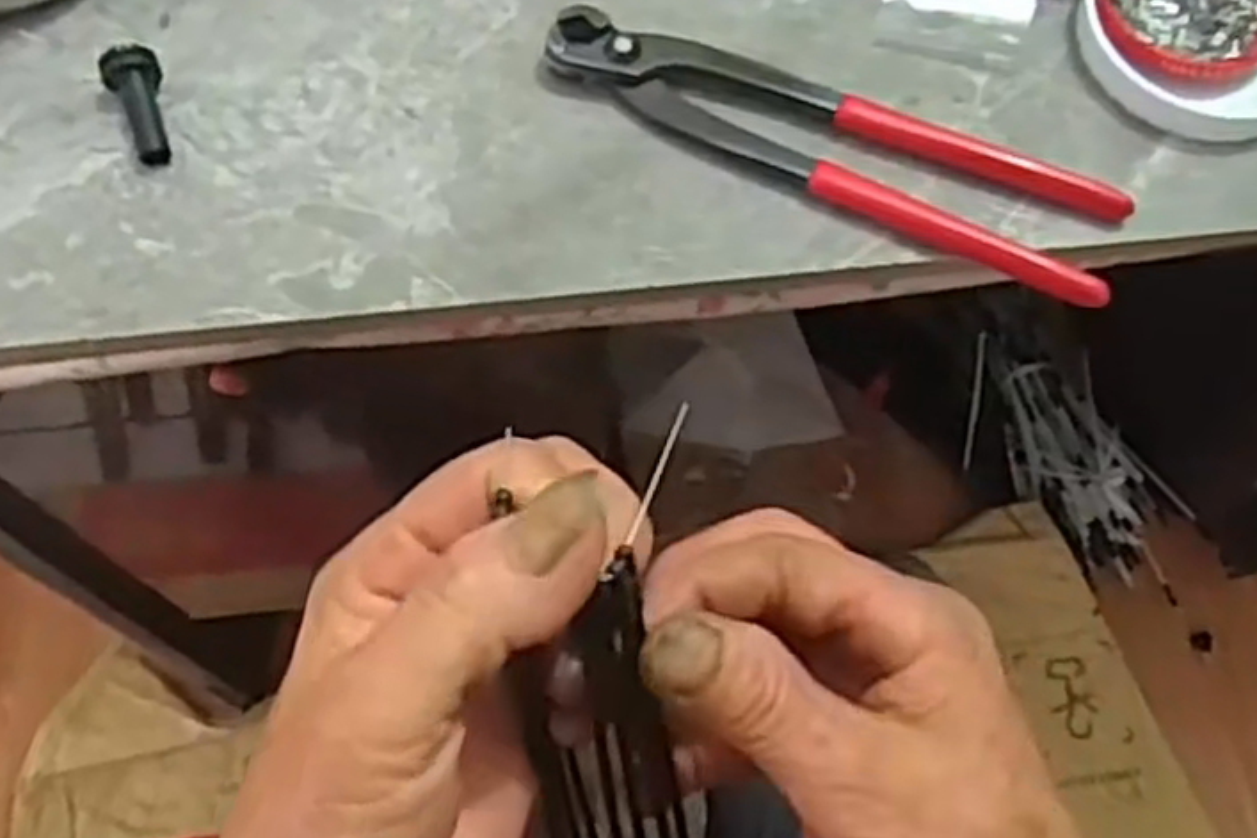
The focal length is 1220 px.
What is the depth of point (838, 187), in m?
0.391
